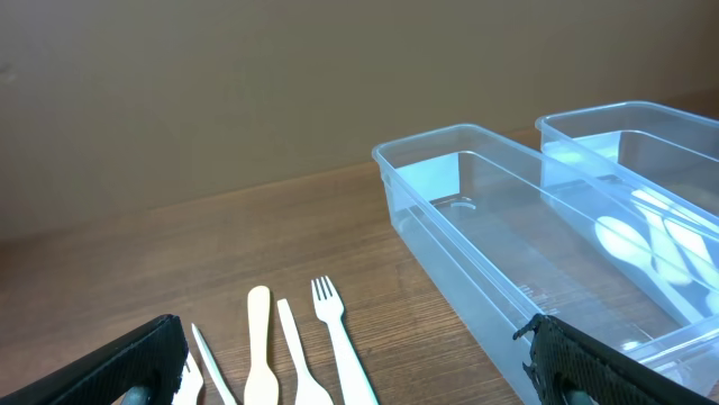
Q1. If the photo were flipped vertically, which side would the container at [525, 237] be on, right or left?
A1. right

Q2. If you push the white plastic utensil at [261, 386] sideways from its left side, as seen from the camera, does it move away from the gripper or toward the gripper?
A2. toward the gripper

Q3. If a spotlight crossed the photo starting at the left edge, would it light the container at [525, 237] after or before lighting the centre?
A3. after

